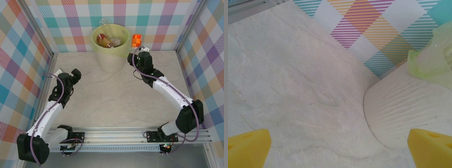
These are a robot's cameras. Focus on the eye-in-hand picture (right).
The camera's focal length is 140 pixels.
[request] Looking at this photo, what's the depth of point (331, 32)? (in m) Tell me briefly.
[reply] 0.517 m from the camera.
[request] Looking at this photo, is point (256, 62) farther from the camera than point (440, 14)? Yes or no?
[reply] No
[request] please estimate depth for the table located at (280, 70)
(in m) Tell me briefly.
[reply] Estimated at 0.328 m.
